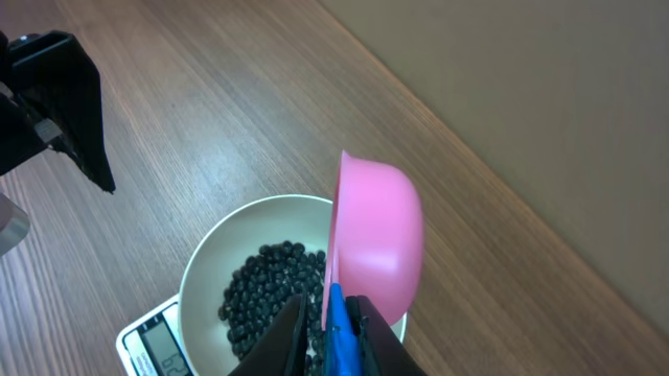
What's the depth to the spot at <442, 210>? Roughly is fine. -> Approximately 43 cm.
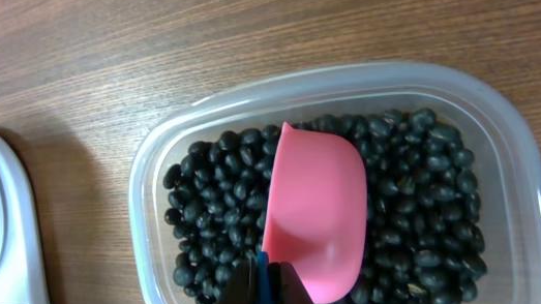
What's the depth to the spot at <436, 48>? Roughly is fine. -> Approximately 17 cm.
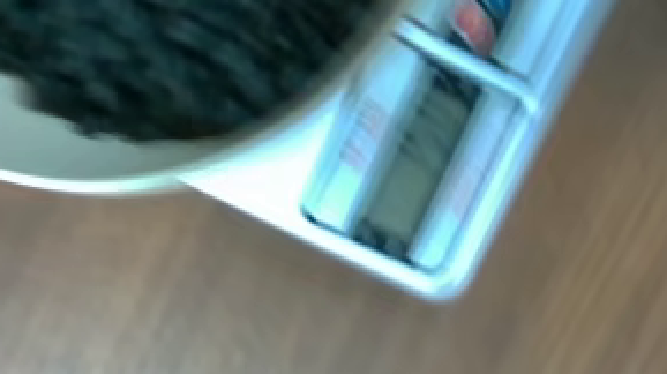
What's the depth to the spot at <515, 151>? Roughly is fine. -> Approximately 26 cm.
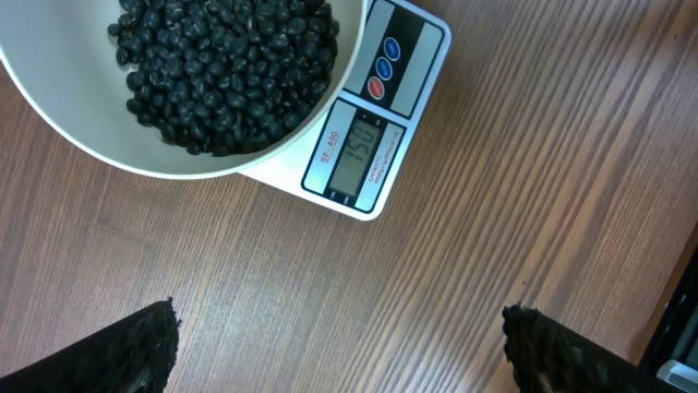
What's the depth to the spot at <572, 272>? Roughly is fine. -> Approximately 29 cm.
